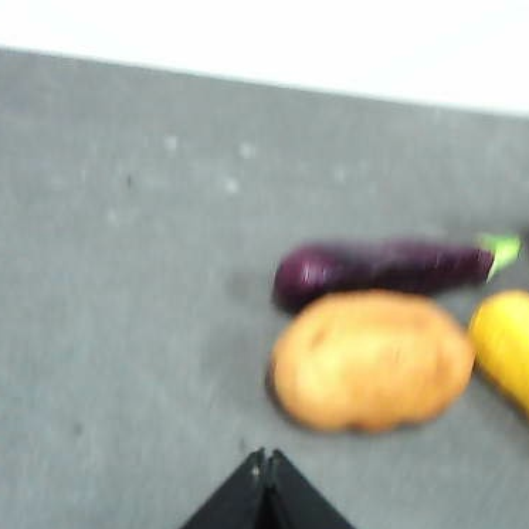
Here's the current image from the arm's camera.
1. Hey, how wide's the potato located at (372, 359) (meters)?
0.065 meters.
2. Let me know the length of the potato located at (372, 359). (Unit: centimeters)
9.2 centimeters.
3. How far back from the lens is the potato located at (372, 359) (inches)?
10.7 inches.
